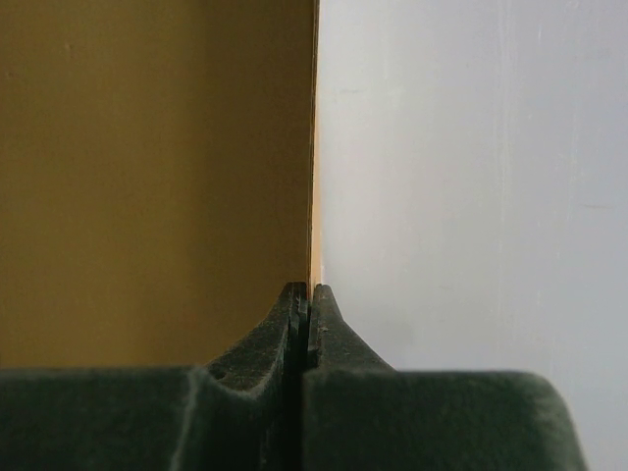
For this image, determine the depth of the surface at (294, 78).
roughly 178 mm
What distance is the surface at (184, 230) from the camera at?
roughly 200 mm
Compute the depth of the surface at (26, 301) in camera coordinates.
roughly 226 mm
Tell me which of the surface at (411, 318) and the surface at (302, 206) sits nearer to the lens.
the surface at (302, 206)
How far away from the viewer does the surface at (112, 43) sit?
roughly 200 mm
Guess how far the surface at (63, 146) is from the lens.
roughly 210 mm
